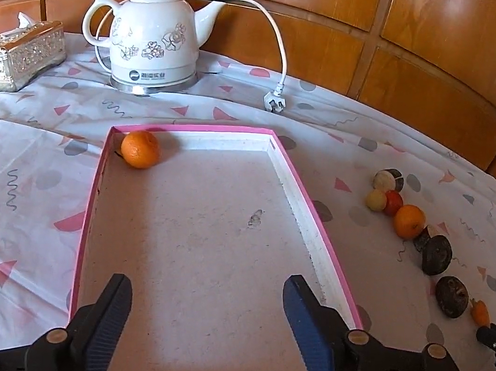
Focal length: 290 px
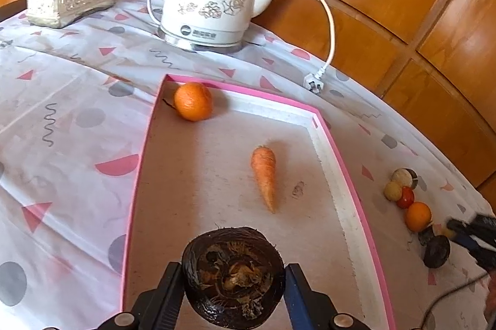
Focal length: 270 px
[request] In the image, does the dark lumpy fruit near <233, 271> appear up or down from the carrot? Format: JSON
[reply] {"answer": "down"}
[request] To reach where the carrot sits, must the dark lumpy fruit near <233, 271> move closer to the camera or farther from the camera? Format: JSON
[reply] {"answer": "farther"}
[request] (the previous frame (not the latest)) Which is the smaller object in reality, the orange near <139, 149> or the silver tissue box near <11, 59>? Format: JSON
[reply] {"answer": "orange"}
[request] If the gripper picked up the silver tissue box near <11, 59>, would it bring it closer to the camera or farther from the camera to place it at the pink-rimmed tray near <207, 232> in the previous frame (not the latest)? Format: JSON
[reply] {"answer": "closer"}
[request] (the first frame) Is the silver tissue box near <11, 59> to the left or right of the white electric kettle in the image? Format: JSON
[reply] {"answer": "left"}
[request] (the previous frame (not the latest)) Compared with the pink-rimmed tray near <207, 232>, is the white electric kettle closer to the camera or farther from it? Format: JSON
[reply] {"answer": "farther"}
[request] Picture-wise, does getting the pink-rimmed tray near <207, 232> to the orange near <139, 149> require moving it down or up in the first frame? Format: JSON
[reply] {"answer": "up"}
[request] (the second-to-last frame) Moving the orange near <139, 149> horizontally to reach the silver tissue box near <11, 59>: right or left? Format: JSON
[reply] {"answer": "left"}
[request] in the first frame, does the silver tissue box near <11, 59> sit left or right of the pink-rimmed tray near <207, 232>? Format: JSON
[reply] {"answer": "left"}
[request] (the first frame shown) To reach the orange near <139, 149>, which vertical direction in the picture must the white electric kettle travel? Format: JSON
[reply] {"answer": "down"}
